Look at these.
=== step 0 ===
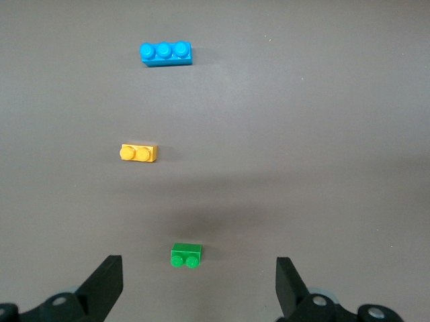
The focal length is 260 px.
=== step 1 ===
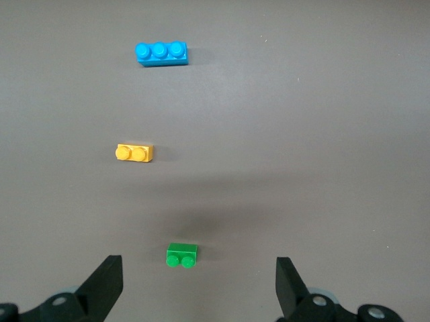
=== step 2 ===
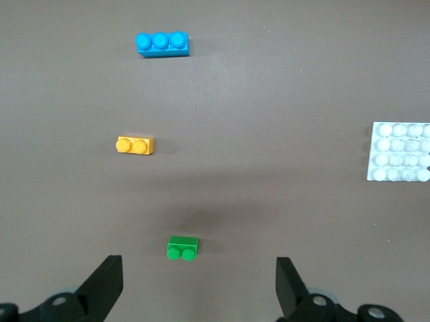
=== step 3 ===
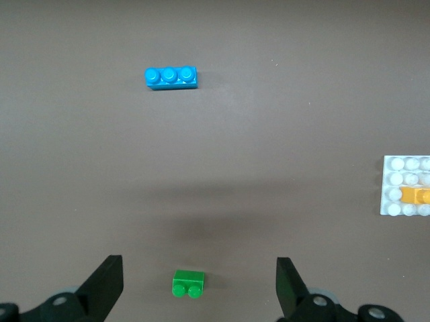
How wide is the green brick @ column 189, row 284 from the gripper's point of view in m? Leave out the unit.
0.065
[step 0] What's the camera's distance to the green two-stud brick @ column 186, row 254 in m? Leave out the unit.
0.559
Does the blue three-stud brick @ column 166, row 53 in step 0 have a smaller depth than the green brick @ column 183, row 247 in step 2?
Yes.
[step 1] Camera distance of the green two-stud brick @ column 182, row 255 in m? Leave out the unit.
0.558
